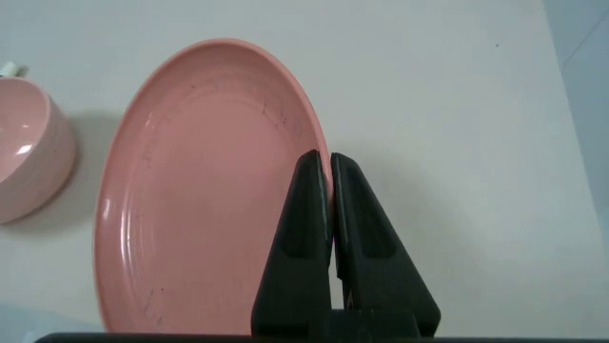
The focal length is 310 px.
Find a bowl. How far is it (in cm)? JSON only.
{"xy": [30, 182], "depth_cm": 26.1}
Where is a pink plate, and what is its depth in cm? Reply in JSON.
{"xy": [219, 130], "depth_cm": 17.3}
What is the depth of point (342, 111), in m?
0.36
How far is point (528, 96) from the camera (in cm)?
34.6
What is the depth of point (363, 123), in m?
0.35
